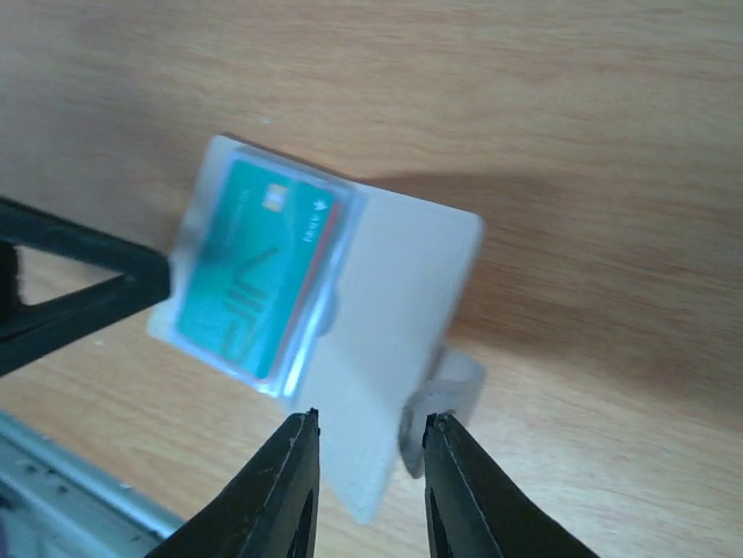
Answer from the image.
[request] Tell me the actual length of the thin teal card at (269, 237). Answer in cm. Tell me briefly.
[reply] I'd guess 8.9cm.
